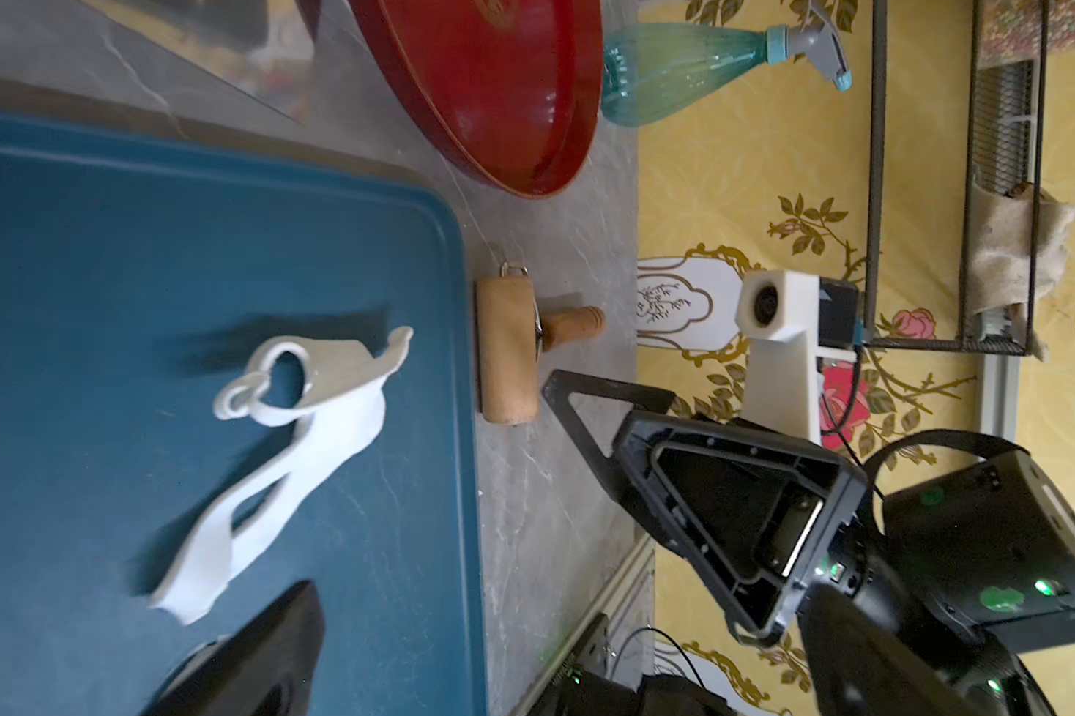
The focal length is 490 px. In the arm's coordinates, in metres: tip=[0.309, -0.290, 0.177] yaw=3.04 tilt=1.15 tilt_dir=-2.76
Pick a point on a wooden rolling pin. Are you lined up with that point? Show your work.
Wooden rolling pin: pixel (514, 343)
Going straight down, the gripper lands at: (134, 481)
Gap right in the picture ≈ 0.200 m
Gap up in the picture ≈ 0.036 m
Picture right, in the arm's axes = (cos(yaw), sin(yaw)) = (cos(3.04), sin(3.04)) = (-0.995, 0.101)
Picture up, in the arm's axes = (-sin(yaw), cos(yaw)) = (-0.101, -0.995)
Move = gap right * picture right + gap up * picture up = 0.200 * (-0.995, 0.101) + 0.036 * (-0.101, -0.995) = (-0.203, -0.016) m
Target = tip + move = (0.309, -0.290) + (-0.203, -0.016) = (0.106, -0.306) m
Length of the move = sqrt((-0.203)^2 + (-0.016)^2) = 0.204 m
Lined up (within 0.02 m)? 0.204 >= 0.02, so no
